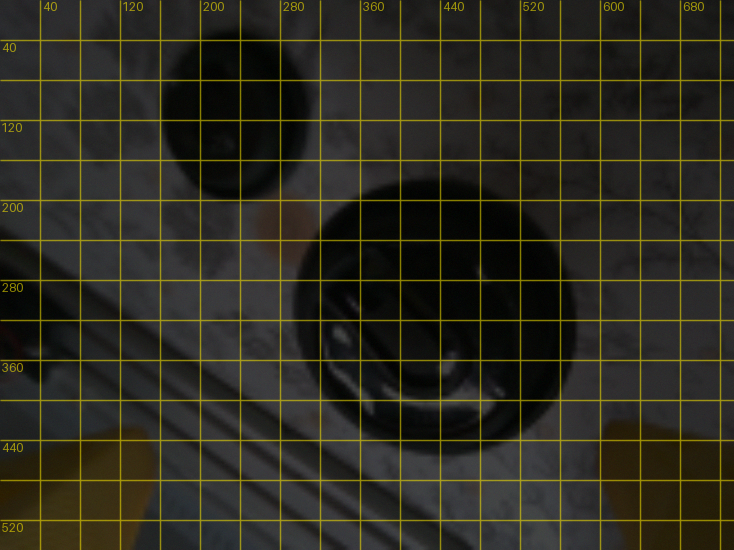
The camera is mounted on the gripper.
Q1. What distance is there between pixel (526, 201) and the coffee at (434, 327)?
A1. 0.112m

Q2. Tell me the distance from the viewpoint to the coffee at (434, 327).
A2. 0.123m

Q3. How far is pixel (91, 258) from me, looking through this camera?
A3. 0.315m

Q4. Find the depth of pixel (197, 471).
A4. 0.326m

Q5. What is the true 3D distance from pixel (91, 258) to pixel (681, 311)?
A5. 0.357m

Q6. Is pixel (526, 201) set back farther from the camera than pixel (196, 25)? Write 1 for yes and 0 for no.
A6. 0

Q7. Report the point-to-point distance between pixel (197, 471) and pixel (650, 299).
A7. 0.312m

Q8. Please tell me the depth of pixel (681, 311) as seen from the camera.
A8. 0.195m

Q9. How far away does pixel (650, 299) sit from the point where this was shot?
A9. 0.199m

